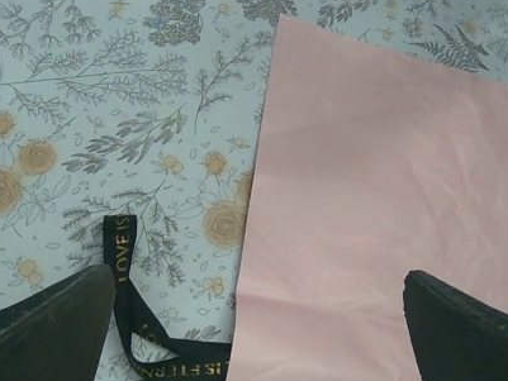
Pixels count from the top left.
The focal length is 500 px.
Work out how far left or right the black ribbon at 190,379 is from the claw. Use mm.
51mm left, roughly.
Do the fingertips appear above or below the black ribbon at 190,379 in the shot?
In the shot, the fingertips are above the black ribbon at 190,379.
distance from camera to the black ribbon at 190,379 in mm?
About 364mm.
